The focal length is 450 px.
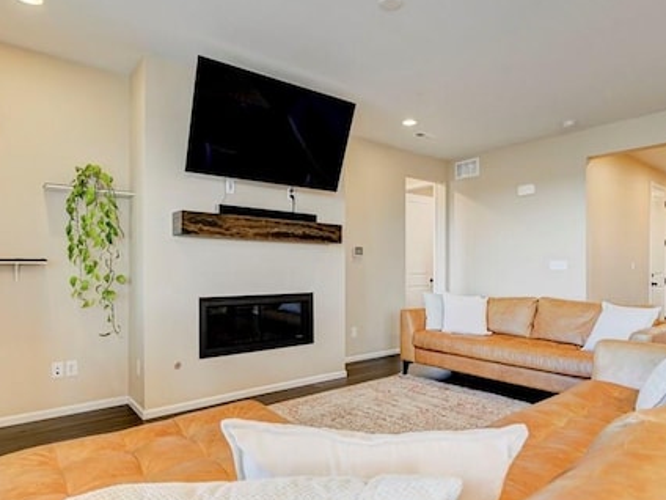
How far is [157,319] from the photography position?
3.32 metres

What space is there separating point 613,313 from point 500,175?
264cm

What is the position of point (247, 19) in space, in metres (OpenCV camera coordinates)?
(-0.53, -1.44, 2.84)

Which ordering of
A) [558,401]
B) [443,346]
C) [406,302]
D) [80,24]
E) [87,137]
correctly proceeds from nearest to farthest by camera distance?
1. [558,401]
2. [80,24]
3. [87,137]
4. [443,346]
5. [406,302]

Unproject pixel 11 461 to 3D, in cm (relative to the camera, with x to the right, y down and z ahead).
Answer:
(-105, 69, 149)

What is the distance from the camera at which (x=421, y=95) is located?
4012 millimetres

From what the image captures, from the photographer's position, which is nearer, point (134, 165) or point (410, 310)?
point (134, 165)

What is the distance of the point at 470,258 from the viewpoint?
6053 mm

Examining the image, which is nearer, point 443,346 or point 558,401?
point 558,401

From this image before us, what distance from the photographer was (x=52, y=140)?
11.0 ft

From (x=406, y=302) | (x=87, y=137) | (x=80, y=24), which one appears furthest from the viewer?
(x=406, y=302)

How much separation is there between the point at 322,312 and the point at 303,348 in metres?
0.38

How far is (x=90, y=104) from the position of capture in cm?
352

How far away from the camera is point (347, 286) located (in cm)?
509

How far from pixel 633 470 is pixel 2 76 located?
4.03 m

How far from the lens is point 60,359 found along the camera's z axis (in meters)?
3.33

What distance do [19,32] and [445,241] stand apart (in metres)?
5.02

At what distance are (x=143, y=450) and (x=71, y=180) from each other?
8.27 feet

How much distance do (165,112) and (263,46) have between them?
0.90 meters

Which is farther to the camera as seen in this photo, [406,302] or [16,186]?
[406,302]

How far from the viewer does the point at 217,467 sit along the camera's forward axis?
1.45m

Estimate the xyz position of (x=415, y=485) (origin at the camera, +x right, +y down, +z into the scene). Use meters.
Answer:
(0.13, 0.36, 0.69)

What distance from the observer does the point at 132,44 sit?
318cm
